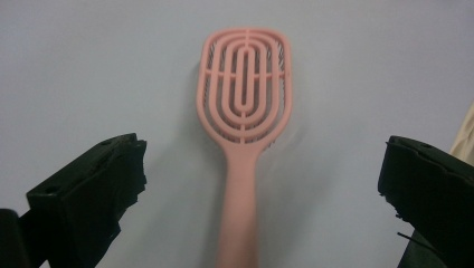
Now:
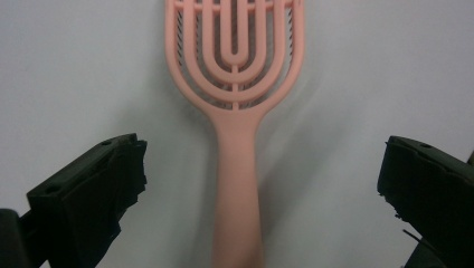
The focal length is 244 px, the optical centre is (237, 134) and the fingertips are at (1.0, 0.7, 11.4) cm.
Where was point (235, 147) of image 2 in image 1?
[240, 170]
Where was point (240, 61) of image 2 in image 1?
[247, 110]
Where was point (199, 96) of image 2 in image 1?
[217, 132]
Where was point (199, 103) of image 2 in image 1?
[216, 137]
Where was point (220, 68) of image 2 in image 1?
[233, 113]
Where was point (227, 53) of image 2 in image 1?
[238, 104]
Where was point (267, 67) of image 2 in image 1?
[267, 115]
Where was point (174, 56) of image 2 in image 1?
[202, 103]
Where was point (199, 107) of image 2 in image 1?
[215, 140]
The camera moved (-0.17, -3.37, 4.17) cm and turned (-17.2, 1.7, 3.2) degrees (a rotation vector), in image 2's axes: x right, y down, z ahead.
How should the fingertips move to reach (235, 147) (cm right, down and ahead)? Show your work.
In image 1: (240, 170)
Lens distortion: small
Without the rotation = (240, 170) rotated by (17.2, -1.7, -3.2) degrees = (233, 96)
Disparity in y = 96 - 147 = -51 px
Pixels from centre = 96 - 134 = -38 px
Depth = (focal length * move down - pixels from centre * move ahead) / disparity = (244 * (-3.37) - (-38) * 4.17) / (-51) = (-822.28 - (-158.46)) / (-51) = -663.82 / (-51) = 13.0 cm
Right of the camera = (x - centre x) * depth / focal length = (235 - 237) * 13.0 / 244 = -0.1 cm
Down from the camera = (y - centre y) * depth / focal length = (147 - 134) * 13.0 / 244 = 0.7 cm
Offset = (right, down, depth) - fingertips = (-0.1, 0.7, 13.0) - (1.0, 0.7, 11.4) = (-1.1, 0.0, 1.6) cm
If I closed now, would that point be between the fingertips? no
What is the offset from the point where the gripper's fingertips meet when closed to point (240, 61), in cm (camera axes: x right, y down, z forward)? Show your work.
In image 1: (247, 110)
Lens distortion: small
Without the rotation = (247, 110) rotated by (17.2, -1.7, -3.2) degrees = (237, 31)
Disparity in y = 31 - 61 = -30 px
Pixels from centre = 31 - 134 = -103 px
Depth = (focal length * move down - pixels from centre * move ahead) / disparity = (244 * (-3.37) - (-103) * 4.17) / (-30) = (-822.28 - (-429.51)) / (-30) = -392.77 / (-30) = 13.1 cm
Right of the camera = (x - centre x) * depth / focal length = (240 - 237) * 13.1 / 244 = 0.2 cm
Down from the camera = (y - centre y) * depth / focal length = (61 - 134) * 13.1 / 244 = -3.9 cm
Offset = (right, down, depth) - fingertips = (0.2, -3.9, 13.1) - (1.0, 0.7, 11.4) = (-0.8, -4.6, 1.7) cm
If I closed now, would that point be between the fingertips? no
